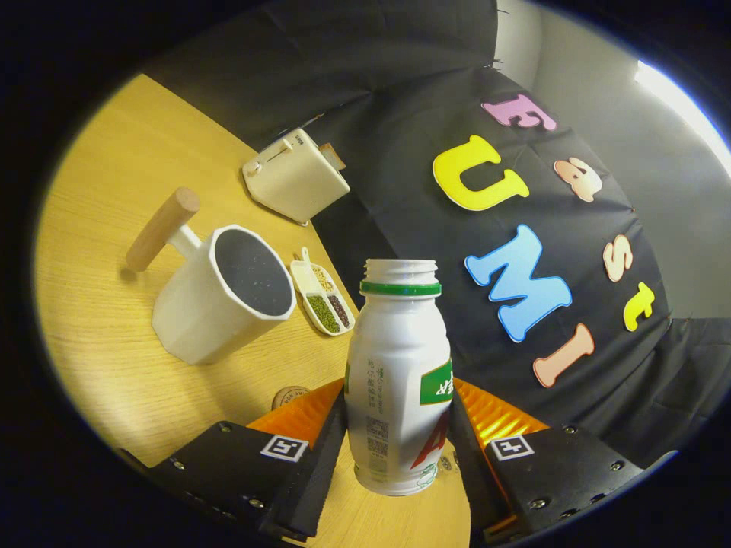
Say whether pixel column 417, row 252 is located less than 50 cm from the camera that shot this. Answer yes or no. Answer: no
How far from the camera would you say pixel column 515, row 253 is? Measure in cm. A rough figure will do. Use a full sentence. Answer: The camera is separated from pixel column 515, row 253 by 71 cm.
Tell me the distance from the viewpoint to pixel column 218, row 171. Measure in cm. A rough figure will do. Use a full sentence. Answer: The distance from the camera to pixel column 218, row 171 is 44 cm.
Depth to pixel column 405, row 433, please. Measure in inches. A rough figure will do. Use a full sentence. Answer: Pixel column 405, row 433 appears at a camera distance of 4 in.
